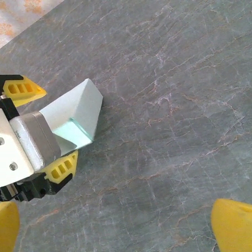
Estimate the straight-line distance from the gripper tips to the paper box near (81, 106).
Measured at the fingertips, my distance to the paper box near (81, 106) is 7.8 inches.
